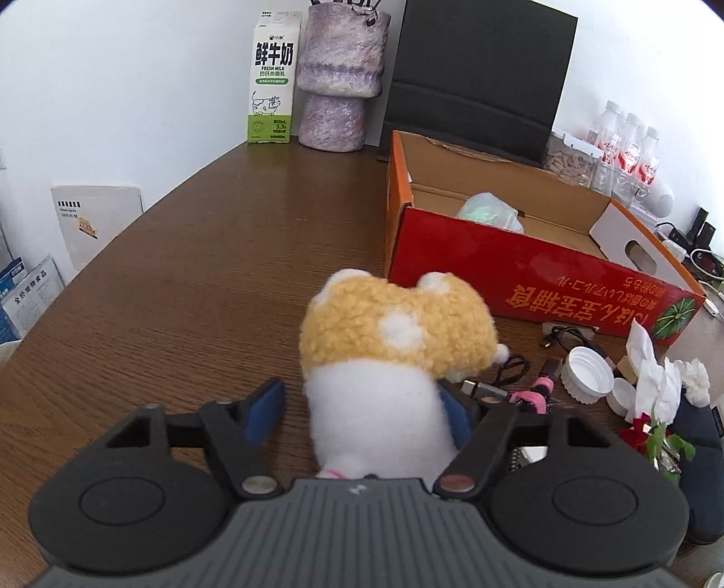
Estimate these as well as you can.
> How far back from the lens is the point at (488, 449), in cm?
7.3
> how far away is the point at (378, 400) from the camera in this shot
Measure in cm.
12.2
> When you look at this picture and think about how far things are from the camera, which would you say is nearer, the point at (171, 407) or the point at (163, 215)?
point at (171, 407)
> Find the distance between the point at (293, 135) and the camera. Measure in cm.
54.1
> Is the point at (453, 421) farther from the camera than the point at (434, 144), or is it the other way around?
point at (434, 144)
> If I drew a straight line from the point at (378, 400) to the point at (488, 449), how long would it be, in cm?
5.5
